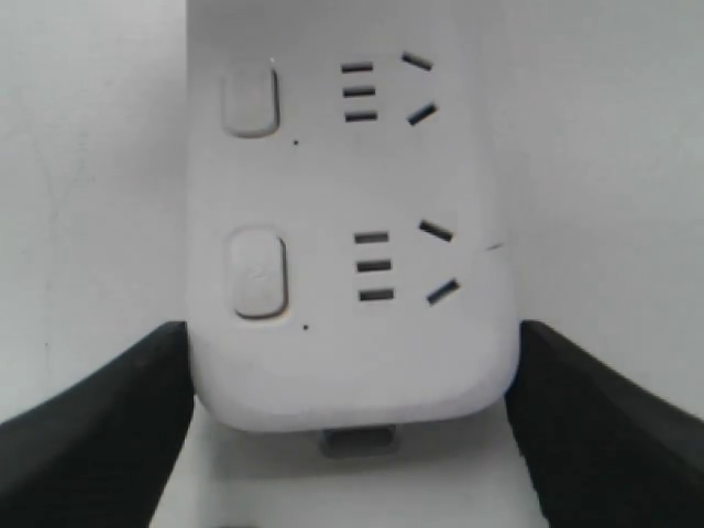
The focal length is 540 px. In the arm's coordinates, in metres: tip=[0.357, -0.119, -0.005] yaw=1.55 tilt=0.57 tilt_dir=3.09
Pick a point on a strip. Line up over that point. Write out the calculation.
Strip: pixel (352, 331)
Where the gripper would land: (357, 383)
Offset right in the image ≈ -0.001 m
Offset up in the image ≈ 0.011 m
Image right, in the arm's axes = (cos(yaw), sin(yaw)) = (cos(1.55), sin(1.55)) = (0.021, 1.000)
Image up, in the arm's axes = (-sin(yaw), cos(yaw)) = (-1.000, 0.021)
Move = offset right × image right + offset up × image up = -0.001 × (0.021, 1.000) + 0.011 × (-1.000, 0.021) = (-0.011, -0.001) m
New position = tip + move = (0.357, -0.119) + (-0.011, -0.001) = (0.346, -0.120) m
Length of the move = √((-0.011)² + (-0.001)²) = 0.011 m
Already lined up (within 0.02 m)? 0.011 < 0.02, so yes
